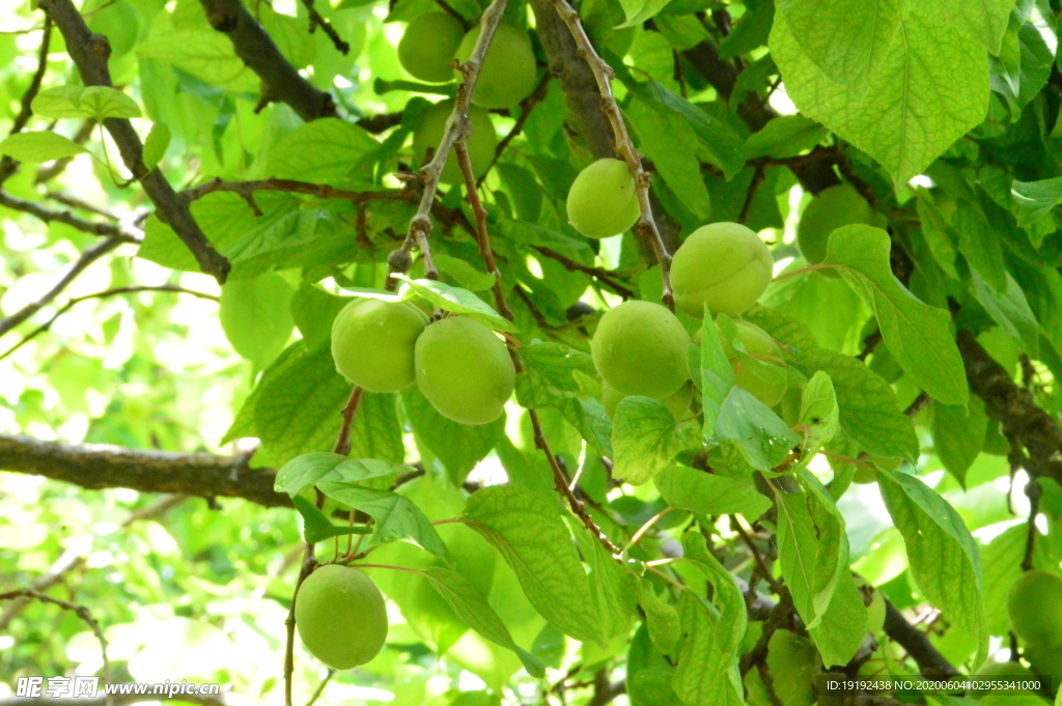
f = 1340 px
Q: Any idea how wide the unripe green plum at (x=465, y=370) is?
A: 3.9 cm or so.
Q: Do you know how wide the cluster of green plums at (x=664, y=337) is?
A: Something like 7.8 cm.
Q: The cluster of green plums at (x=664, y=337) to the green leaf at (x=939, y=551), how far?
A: Just about 14.1 cm.
